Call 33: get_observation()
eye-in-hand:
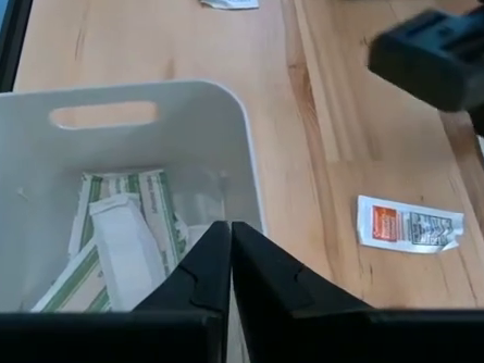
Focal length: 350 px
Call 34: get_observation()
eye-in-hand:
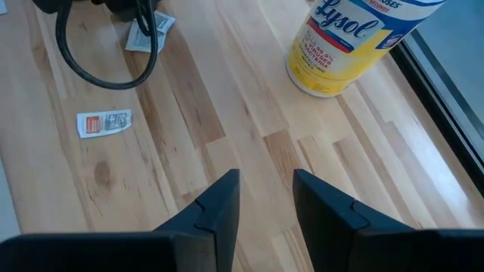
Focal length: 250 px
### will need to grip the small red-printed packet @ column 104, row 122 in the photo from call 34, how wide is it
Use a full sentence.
From the image, the width of the small red-printed packet @ column 104, row 122 in the photo from call 34 is estimated at 3.0 cm.

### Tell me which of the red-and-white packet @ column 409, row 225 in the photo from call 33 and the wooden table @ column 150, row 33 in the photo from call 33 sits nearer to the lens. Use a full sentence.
In the comparison between the red-and-white packet @ column 409, row 225 in the photo from call 33 and the wooden table @ column 150, row 33 in the photo from call 33, the closer to the camera is the red-and-white packet.

